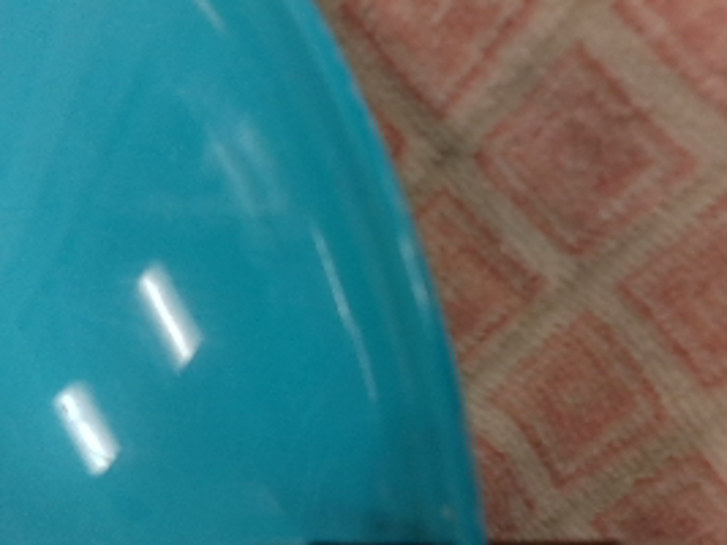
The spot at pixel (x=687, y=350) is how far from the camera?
9.3 centimetres.
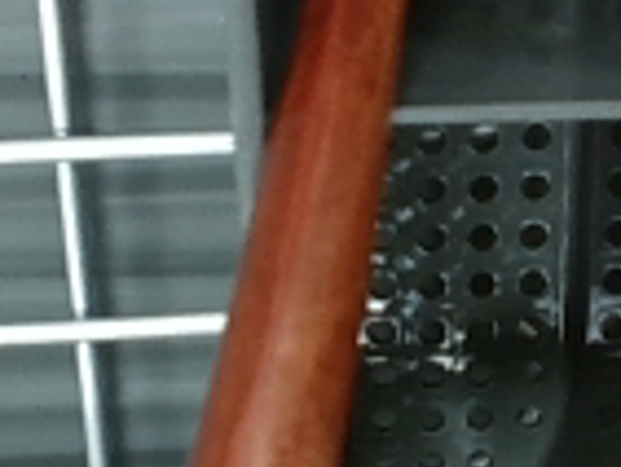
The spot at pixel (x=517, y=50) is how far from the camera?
13.7 centimetres.
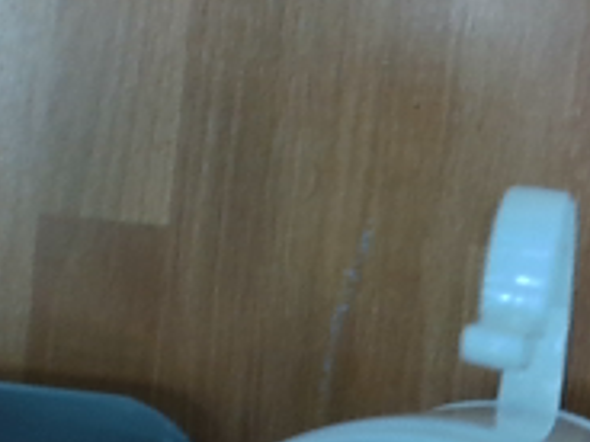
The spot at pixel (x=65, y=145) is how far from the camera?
20.7 centimetres.
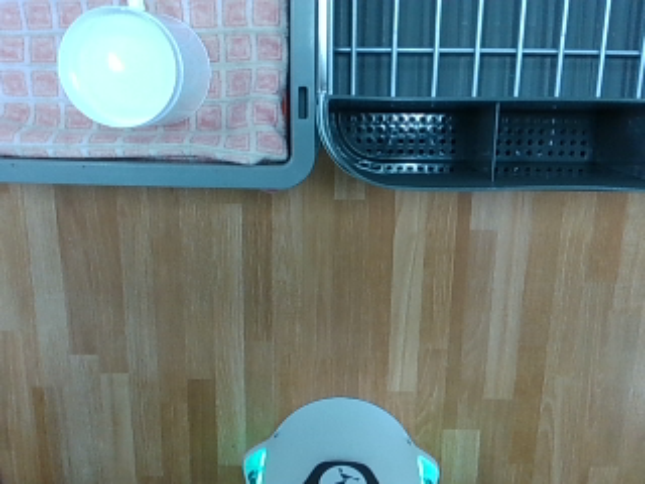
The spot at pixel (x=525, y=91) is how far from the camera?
47.2 centimetres.
